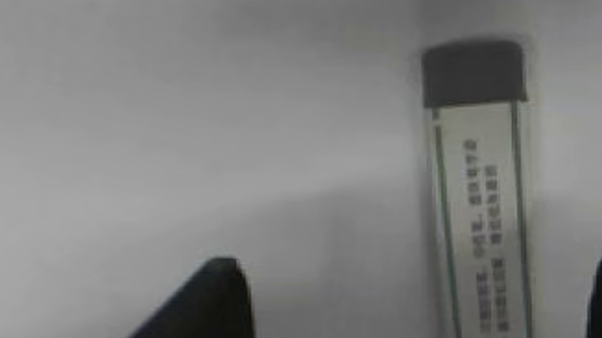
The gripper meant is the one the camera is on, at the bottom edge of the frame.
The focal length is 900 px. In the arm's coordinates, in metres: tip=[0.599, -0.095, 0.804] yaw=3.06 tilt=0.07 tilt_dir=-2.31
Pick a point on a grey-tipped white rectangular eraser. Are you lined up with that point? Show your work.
Grey-tipped white rectangular eraser: at (482, 217)
Spot straight below the gripper: (413, 208)
Error right in the image ≈ 0.011 m
Error up in the image ≈ 0.004 m
Image right, in the arm's axes = (cos(yaw), sin(yaw)) = (cos(3.06), sin(3.06)) = (-0.997, 0.082)
Image up, in the arm's axes = (-sin(yaw), cos(yaw)) = (-0.082, -0.997)
Move = error right * image right + error up * image up = 0.011 * (-0.997, 0.082) + 0.004 * (-0.082, -0.997) = (-0.011, -0.003) m
Target = tip + move = (0.599, -0.095) + (-0.011, -0.003) = (0.588, -0.098) m
Length of the move = sqrt((-0.011)^2 + (-0.003)^2) = 0.011 m
Lined up (within 0.02 m)? 0.011 < 0.02, so yes
